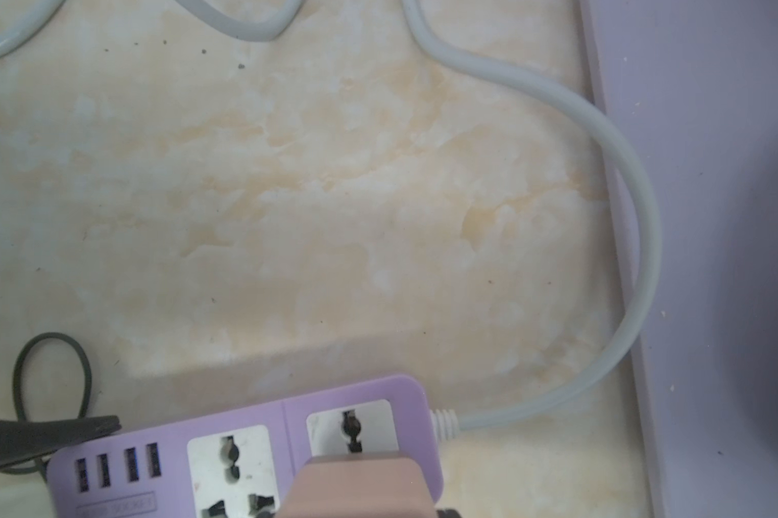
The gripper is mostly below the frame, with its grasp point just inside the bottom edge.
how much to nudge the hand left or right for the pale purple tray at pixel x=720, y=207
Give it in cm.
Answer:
16.4 centimeters to the right
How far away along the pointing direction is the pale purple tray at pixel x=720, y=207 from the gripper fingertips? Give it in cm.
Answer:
~9.7 centimeters
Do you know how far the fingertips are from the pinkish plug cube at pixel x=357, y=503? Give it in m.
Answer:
~0.021 meters
